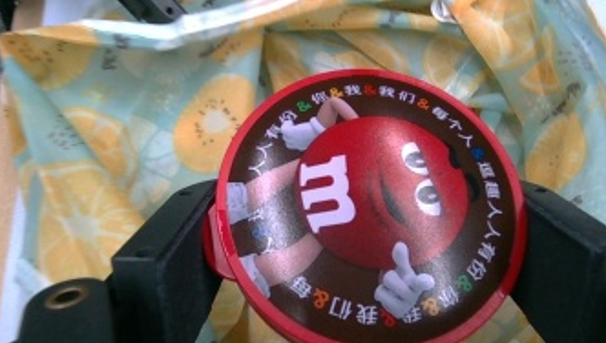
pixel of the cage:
Not in this picture.
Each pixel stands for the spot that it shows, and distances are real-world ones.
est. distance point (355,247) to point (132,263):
4.0 cm.
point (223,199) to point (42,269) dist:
9.4 cm.
